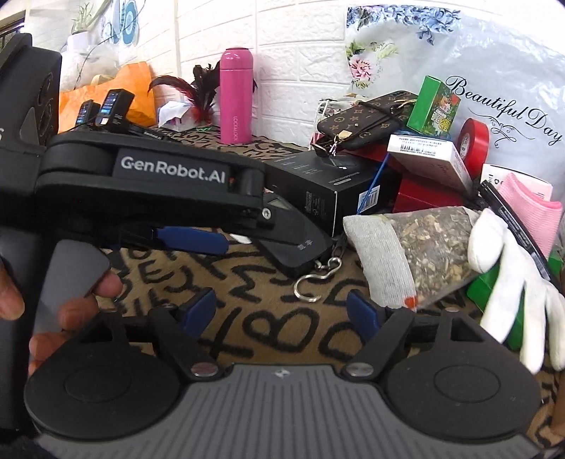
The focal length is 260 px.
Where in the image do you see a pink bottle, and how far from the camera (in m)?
[236, 95], 0.445 m

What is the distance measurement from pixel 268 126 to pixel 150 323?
0.506 m

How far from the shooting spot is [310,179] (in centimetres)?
22.5

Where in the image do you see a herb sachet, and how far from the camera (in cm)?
(416, 254), 15.7 cm

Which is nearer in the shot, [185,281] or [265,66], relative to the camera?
[185,281]

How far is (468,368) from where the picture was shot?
0.155ft

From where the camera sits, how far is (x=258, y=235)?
0.126m

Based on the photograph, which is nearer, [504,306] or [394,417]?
[394,417]

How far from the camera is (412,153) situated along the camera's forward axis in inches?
8.26

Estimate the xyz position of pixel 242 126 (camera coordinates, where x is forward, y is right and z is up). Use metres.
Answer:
(0.481, -0.081, 0.203)

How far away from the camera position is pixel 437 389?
44mm

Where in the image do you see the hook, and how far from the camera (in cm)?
[298, 288], 18.7 cm

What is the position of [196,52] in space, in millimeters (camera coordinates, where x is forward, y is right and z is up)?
(552, -232, 472)

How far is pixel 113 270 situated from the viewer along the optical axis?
0.658 ft

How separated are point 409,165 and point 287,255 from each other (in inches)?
5.93

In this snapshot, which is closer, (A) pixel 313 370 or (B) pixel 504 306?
(A) pixel 313 370

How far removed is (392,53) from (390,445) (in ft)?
1.309

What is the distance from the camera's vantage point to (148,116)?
66.2 centimetres

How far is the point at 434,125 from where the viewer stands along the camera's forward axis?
0.742 feet

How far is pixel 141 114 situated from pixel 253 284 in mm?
717
